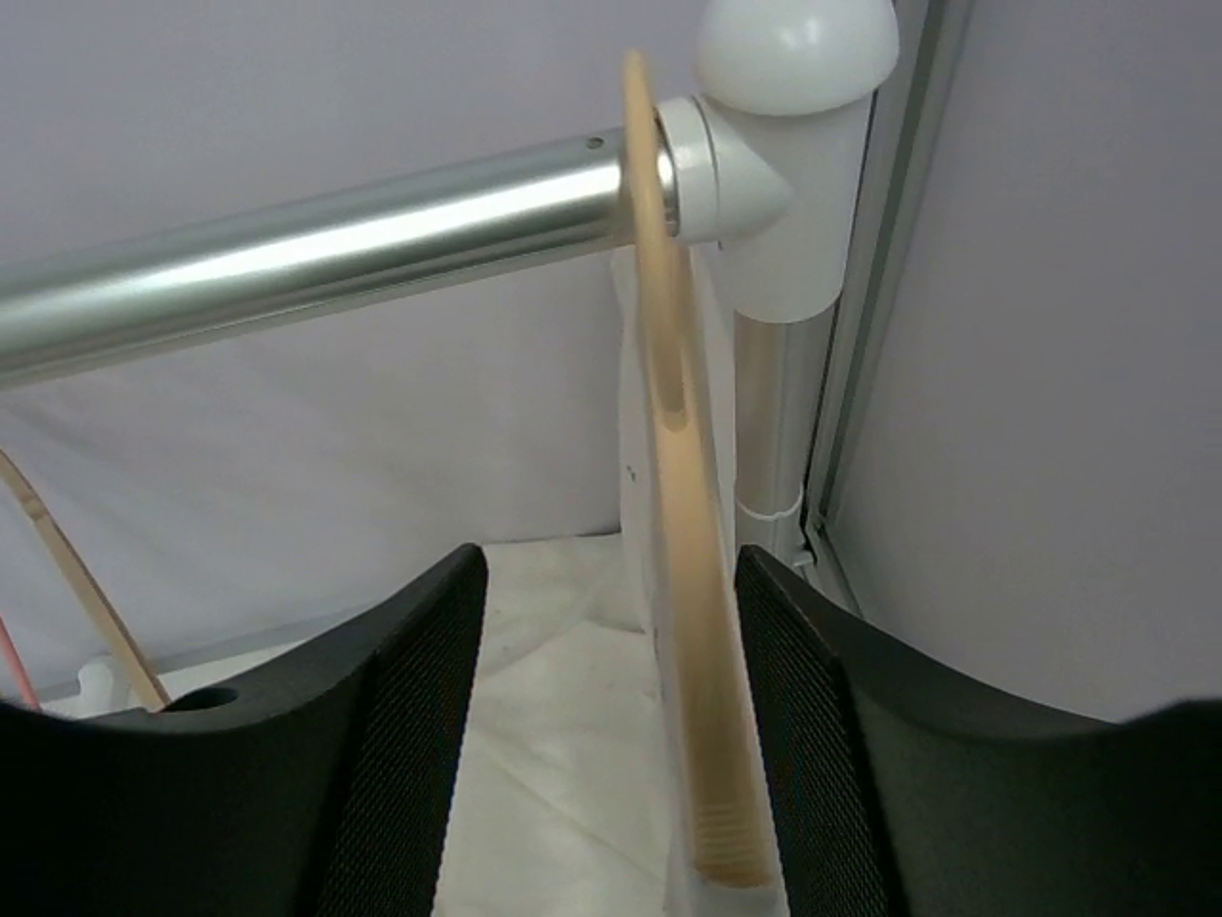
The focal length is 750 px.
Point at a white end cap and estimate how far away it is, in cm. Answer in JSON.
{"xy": [797, 54], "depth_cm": 10.6}
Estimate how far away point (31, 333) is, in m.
0.121
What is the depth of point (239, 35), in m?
0.282
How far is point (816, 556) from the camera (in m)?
0.664
